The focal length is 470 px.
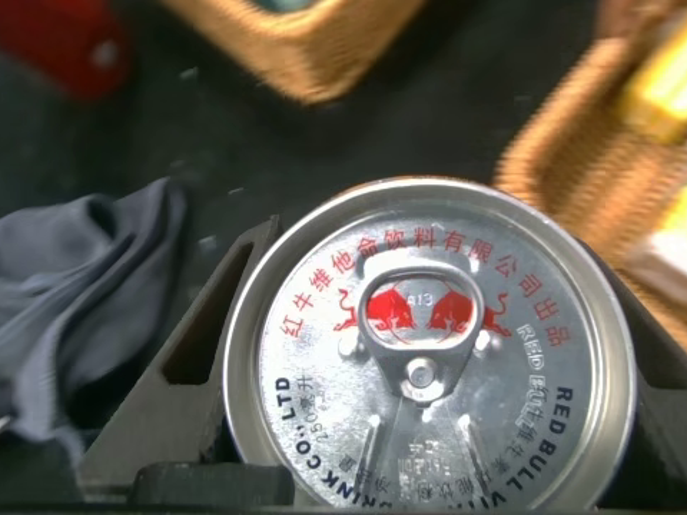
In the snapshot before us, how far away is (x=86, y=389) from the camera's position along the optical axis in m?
0.263

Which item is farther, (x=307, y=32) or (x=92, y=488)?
(x=307, y=32)

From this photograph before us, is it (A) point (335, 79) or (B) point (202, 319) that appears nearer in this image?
(B) point (202, 319)

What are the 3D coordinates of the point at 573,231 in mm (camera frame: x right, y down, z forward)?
(120, -14, 234)

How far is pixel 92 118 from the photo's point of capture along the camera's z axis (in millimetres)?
296

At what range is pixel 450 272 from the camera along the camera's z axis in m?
0.074

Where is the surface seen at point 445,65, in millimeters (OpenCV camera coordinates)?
(60, -112, 269)

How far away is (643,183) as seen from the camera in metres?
0.234

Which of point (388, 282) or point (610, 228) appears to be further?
point (610, 228)

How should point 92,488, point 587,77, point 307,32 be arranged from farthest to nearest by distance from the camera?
point 307,32 → point 587,77 → point 92,488

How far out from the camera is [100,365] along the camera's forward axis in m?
0.243

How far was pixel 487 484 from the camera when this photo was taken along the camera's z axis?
2.70 inches

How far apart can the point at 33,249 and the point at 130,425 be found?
230 millimetres

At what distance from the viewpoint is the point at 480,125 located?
259 mm

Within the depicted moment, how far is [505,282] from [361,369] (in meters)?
0.027

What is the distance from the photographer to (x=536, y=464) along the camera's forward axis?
0.069 metres

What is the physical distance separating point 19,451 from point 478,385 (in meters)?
0.291

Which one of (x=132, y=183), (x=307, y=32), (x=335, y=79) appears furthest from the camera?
(x=132, y=183)

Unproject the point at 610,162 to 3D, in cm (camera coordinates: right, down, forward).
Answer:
(14.2, -5.1, 23.8)

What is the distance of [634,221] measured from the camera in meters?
0.230

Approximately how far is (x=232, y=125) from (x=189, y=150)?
0.097 feet

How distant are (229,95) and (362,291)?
244mm

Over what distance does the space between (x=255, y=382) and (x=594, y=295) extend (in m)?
0.056
